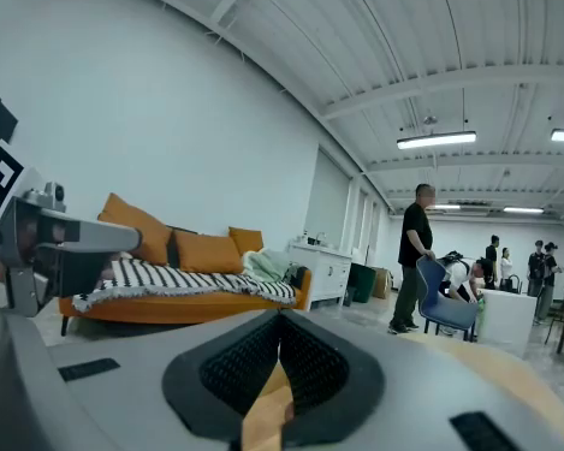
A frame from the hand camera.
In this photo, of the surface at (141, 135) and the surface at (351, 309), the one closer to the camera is the surface at (141, 135).
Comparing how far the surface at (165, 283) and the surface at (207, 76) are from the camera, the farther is the surface at (207, 76).
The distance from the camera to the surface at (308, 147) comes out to 2.58 m.
